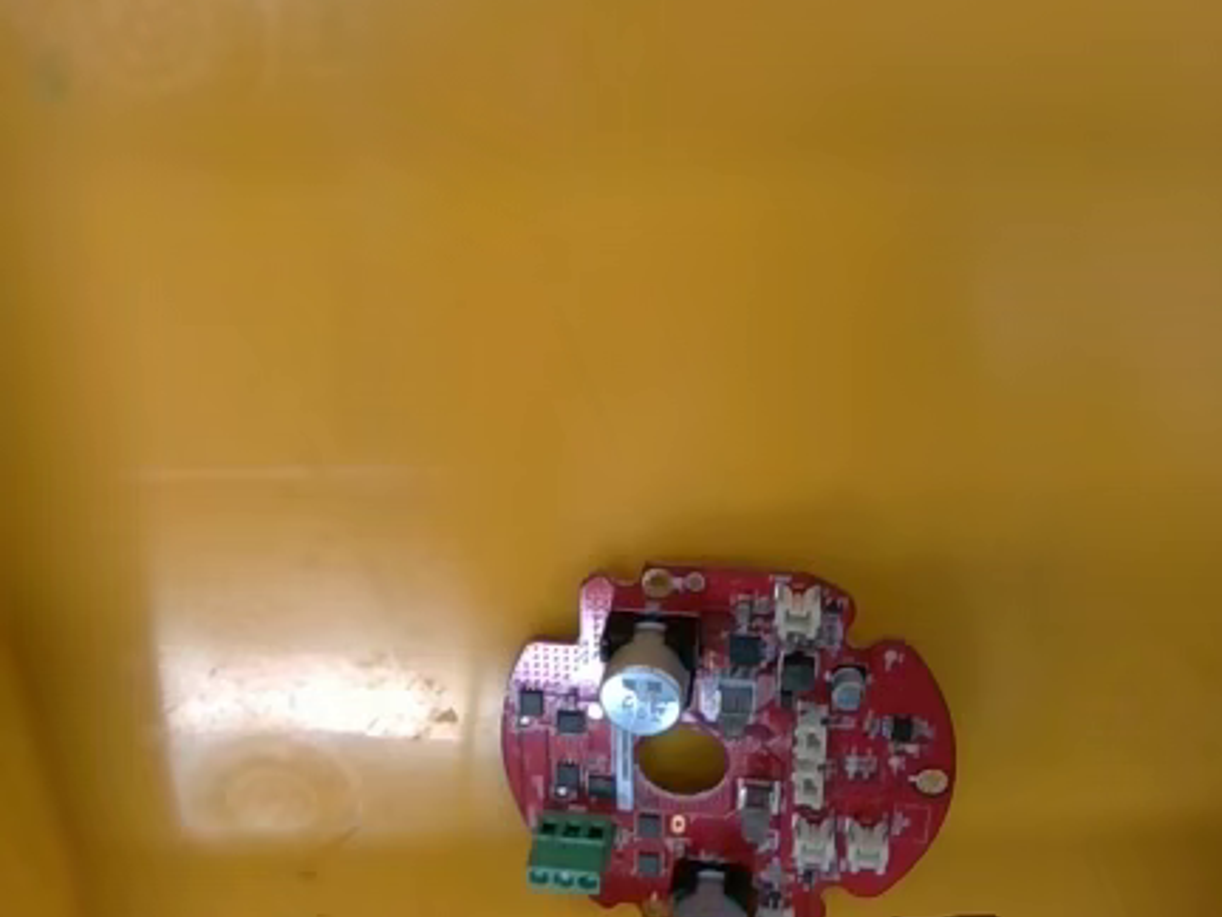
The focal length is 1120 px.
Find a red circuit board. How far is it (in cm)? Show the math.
Pixel: (883, 782)
Opposite edges: (505, 727), (953, 762)
Apparent size = sqrt((953 - 505)**2 + (762 - 727)**2) = 449 px
Real size ~ 9.1 cm
Distance from the camera = focal length * real size / apparent size = 1120 * 9.1 / 449 = 22.7 cm
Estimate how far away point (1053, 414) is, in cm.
20.5
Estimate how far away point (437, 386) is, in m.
0.198
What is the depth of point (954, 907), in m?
0.254
